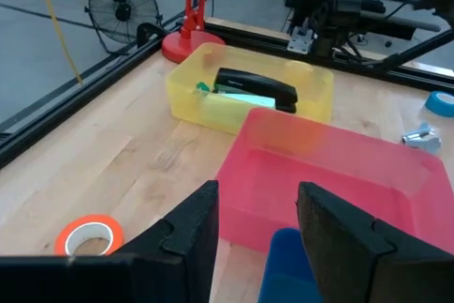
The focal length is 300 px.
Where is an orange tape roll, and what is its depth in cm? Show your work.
Pixel: (93, 226)
Opposite edges: (59, 234), (123, 234)
Span in pixels = 123 - 59 = 64 px
Physical span: about 6.0 cm
Distance from the camera = focal length * physical span / span in pixels = 300 * 6.0 / 64 = 28.1 cm
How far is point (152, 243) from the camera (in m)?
0.06
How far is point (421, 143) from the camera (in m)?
0.50
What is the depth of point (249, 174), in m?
0.41
